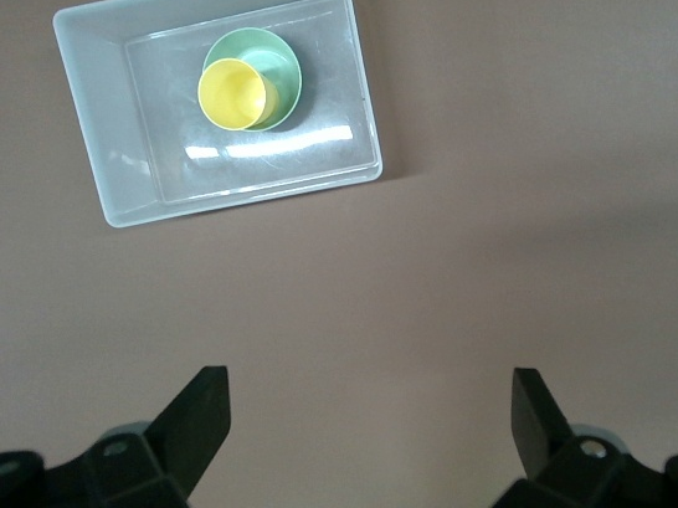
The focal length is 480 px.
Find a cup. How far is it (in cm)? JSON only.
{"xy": [235, 95], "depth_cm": 53.9}
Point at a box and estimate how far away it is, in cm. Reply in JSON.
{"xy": [93, 97], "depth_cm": 54.5}
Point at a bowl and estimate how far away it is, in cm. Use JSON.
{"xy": [280, 67], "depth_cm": 60.2}
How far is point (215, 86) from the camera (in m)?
0.527
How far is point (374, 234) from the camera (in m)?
0.625
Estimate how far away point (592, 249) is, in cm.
61.5
